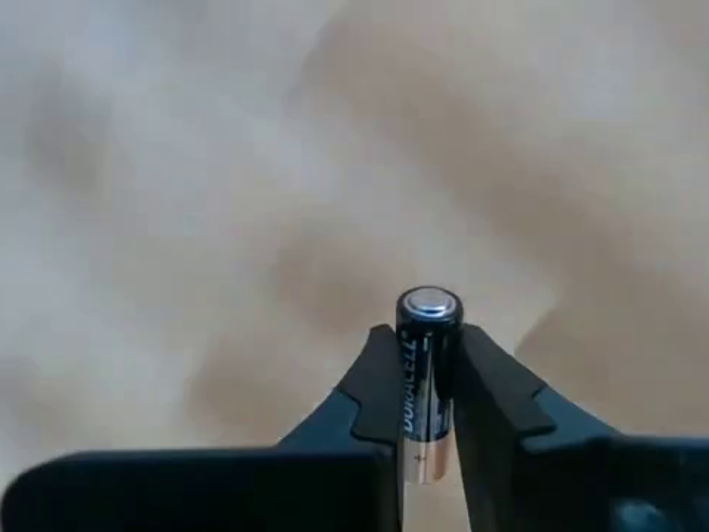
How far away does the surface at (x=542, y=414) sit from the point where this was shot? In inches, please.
It's roughly 2.5 in from the lens.
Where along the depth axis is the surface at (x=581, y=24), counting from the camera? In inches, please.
I'd estimate 8.1 in.
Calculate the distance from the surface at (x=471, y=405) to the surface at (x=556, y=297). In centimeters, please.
About 15.7 cm, straight-line.
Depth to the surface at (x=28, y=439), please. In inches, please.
Roughly 8.2 in from the viewpoint.
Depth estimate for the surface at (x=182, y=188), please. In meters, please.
It's about 0.204 m away.
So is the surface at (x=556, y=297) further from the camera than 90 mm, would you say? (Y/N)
Y
